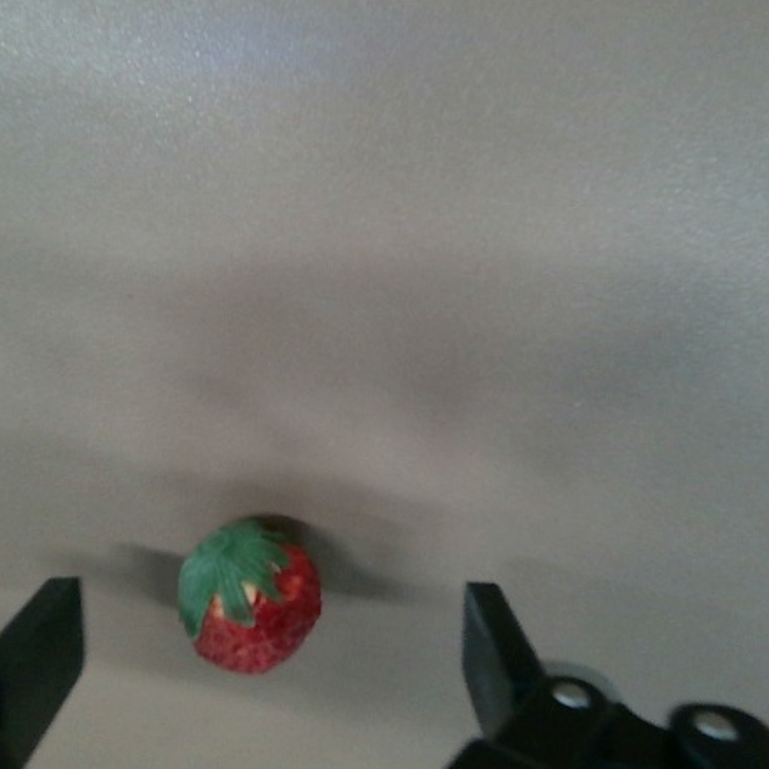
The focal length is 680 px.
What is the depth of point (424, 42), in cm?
13.7
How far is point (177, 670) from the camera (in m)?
0.176
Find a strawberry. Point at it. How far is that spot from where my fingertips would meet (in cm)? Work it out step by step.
Where the fingertips would meet: at (280, 598), depth: about 16.4 cm
Strawberry: at (247, 580), depth: about 14.6 cm
Forward = object depth - fingertip depth = 14.6 - 16.4 = -1.8 cm
Right of the fingertips: about -0.6 cm
Down from the fingertips: about -1.0 cm
Total distance = sqrt(forward^2 + right^2 + down^2) = sqrt((-1.8)^2 + (-0.6)^2 + (-1.0)^2) = 2.1 cm
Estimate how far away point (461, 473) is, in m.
0.160
